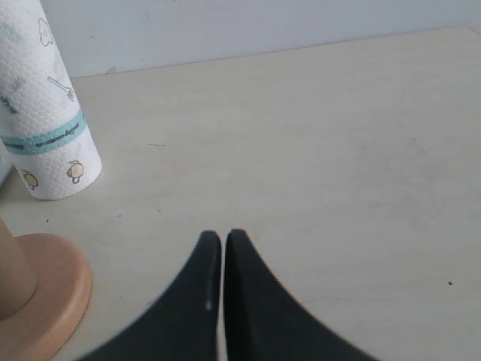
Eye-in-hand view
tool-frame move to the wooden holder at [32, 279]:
left by 14.8 cm, down by 12.6 cm and forward by 15.4 cm
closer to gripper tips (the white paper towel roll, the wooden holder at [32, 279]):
the wooden holder
